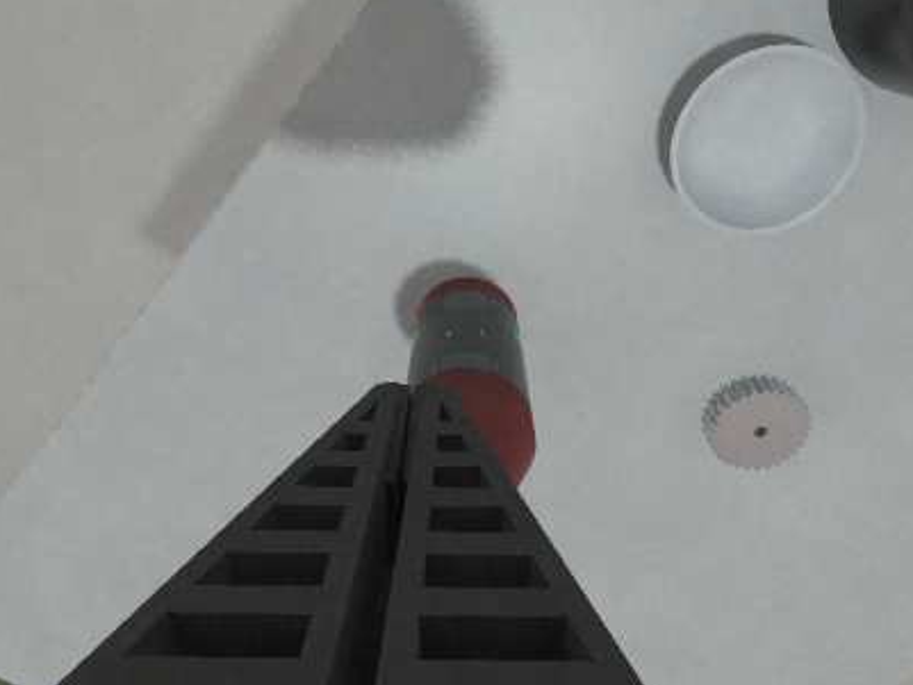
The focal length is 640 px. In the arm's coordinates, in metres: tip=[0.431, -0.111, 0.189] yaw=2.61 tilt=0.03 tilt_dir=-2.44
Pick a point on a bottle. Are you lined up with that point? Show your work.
Bottle: at (479, 365)
Where the gripper would land: (445, 161)
Offset right in the image ≈ 0.014 m
Offset up in the image ≈ -0.058 m
Image right, in the arm's axes = (cos(yaw), sin(yaw)) = (cos(2.61), sin(2.61)) = (-0.862, 0.507)
Image up, in the arm's axes = (-sin(yaw), cos(yaw)) = (-0.507, -0.862)
Move = offset right × image right + offset up × image up = 0.014 × (-0.862, 0.507) + (-0.058) × (-0.507, -0.862) = (0.017, 0.057) m
New position = tip + move = (0.431, -0.111) + (0.017, 0.057) = (0.448, -0.054) m
Distance to move = √(0.017² + 0.057²) = 0.059 m
Lined up (within 0.02 m)? 0.059 ≥ 0.02, so no
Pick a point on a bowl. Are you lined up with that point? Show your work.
Bowl: at (768, 139)
Where the gripper would land: (445, 161)
Offset right in the image ≈ 0.141 m
Offset up in the image ≈ 0.011 m
Image right, in the arm's axes = (cos(yaw), sin(yaw)) = (cos(2.61), sin(2.61)) = (-0.862, 0.507)
Image up, in the arm's axes = (-sin(yaw), cos(yaw)) = (-0.507, -0.862)
Move = offset right × image right + offset up × image up = 0.141 × (-0.862, 0.507) + 0.011 × (-0.507, -0.862) = (-0.127, 0.062) m
New position = tip + move = (0.431, -0.111) + (-0.127, 0.062) = (0.304, -0.049) m
Distance to move = √((-0.127)² + 0.062²) = 0.141 m
Lined up (within 0.02 m)? 0.141 ≥ 0.02, so no
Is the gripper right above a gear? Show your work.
Gear: at (757, 424)
Where the gripper would land: (445, 161)
Offset right in the image ≈ 0.159 m
Offset up in the image ≈ -0.134 m
Image right, in the arm's axes = (cos(yaw), sin(yaw)) = (cos(2.61), sin(2.61)) = (-0.862, 0.507)
Image up, in the arm's axes = (-sin(yaw), cos(yaw)) = (-0.507, -0.862)
Move = offset right × image right + offset up × image up = 0.159 × (-0.862, 0.507) + (-0.134) × (-0.507, -0.862) = (-0.069, 0.196) m
New position = tip + move = (0.431, -0.111) + (-0.069, 0.196) = (0.362, 0.085) m
Distance to move = √((-0.069)² + 0.196²) = 0.208 m
Lined up (within 0.02 m)? 0.208 ≥ 0.02, so no
